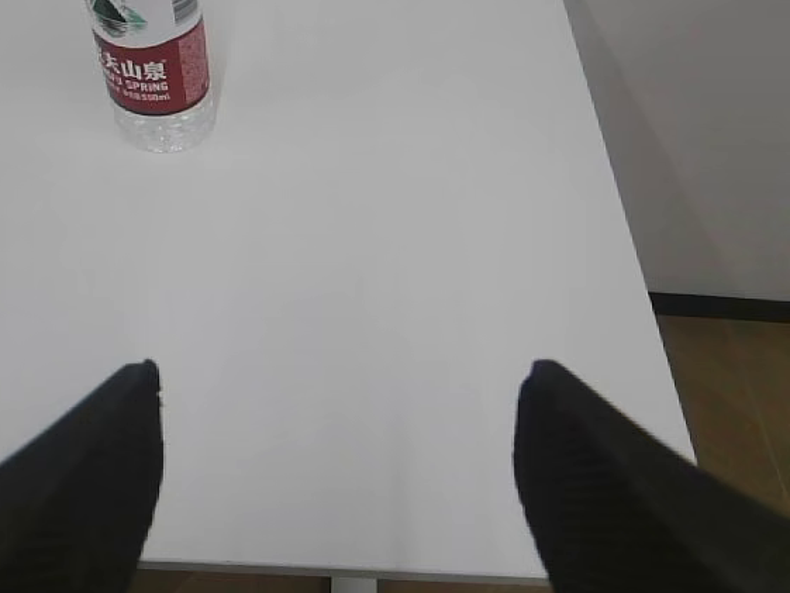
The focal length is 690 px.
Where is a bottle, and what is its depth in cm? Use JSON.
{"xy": [145, 48], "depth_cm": 38.7}
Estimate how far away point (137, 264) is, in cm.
39.6
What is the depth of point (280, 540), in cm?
31.2
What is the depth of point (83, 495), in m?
0.09
